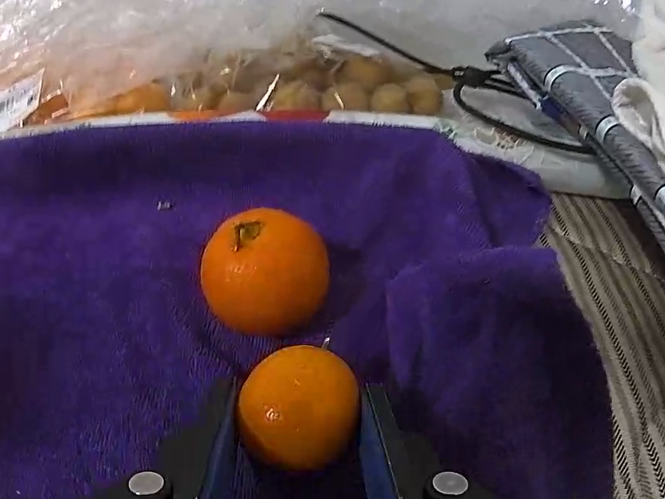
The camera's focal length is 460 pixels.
Operator: need width of the loose orange near [265, 270]
(Unit: mm) Tell me briefly.
Robot: I'd say 41 millimeters.
Operator: At what distance from the camera does the loose orange near [265, 270] appear in mm? Tell me briefly.
Robot: The depth is 134 millimeters.
